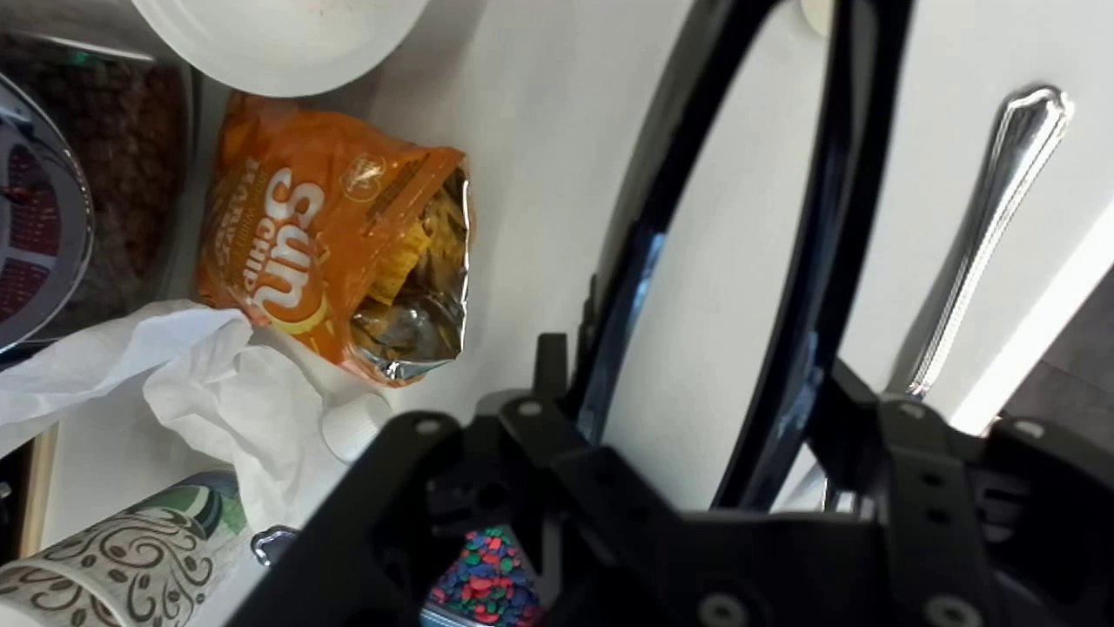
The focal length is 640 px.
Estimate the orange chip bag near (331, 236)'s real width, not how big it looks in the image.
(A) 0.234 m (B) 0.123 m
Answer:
(B) 0.123 m
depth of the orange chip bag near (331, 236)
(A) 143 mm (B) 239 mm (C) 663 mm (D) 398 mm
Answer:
(B) 239 mm
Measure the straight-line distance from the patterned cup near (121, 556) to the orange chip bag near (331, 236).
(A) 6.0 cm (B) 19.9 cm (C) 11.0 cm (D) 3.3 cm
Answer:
(B) 19.9 cm
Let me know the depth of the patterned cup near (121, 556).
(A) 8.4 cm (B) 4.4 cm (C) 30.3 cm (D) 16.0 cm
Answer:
(C) 30.3 cm
